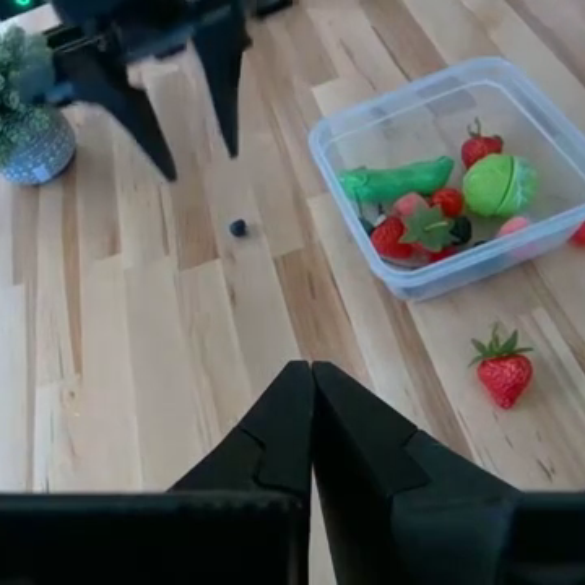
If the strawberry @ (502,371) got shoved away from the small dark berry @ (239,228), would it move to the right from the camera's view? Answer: Yes
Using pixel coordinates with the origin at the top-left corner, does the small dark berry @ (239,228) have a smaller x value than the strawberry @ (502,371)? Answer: Yes
